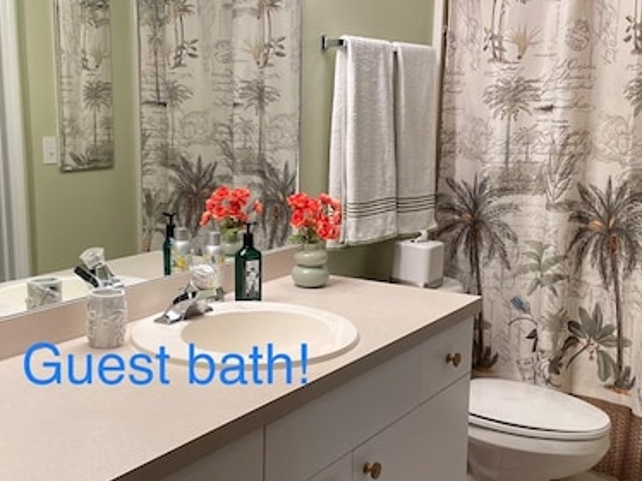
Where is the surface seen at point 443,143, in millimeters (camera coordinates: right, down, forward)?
(441, -350, 3039)

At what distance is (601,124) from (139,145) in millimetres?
1595

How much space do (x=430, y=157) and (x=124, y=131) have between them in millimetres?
1253

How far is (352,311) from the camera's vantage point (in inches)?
78.5

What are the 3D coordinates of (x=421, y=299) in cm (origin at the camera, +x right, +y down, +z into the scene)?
(26, 15, 213)

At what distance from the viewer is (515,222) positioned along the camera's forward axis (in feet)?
9.67

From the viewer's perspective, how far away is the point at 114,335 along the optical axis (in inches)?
64.4

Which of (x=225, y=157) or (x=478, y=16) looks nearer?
(x=225, y=157)

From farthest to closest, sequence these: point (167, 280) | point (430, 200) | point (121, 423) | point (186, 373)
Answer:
point (430, 200) > point (167, 280) > point (186, 373) > point (121, 423)

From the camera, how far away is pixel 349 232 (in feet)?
8.17

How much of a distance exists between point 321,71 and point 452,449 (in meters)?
1.14

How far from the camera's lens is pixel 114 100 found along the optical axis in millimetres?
1824

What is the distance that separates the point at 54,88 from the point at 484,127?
1.71 metres

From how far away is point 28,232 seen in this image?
1.64m

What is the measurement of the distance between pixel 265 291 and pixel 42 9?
3.07 ft

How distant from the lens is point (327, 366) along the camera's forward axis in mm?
1544

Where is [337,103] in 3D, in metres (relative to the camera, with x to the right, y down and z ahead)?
(0.05, -0.40, 2.46)

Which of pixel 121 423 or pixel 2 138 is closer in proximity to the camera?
pixel 121 423

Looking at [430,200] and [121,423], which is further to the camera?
[430,200]

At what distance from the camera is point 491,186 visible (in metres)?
2.96

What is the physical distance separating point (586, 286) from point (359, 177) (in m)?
0.94

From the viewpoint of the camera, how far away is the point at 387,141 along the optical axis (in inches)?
102

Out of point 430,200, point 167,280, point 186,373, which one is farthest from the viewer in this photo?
point 430,200
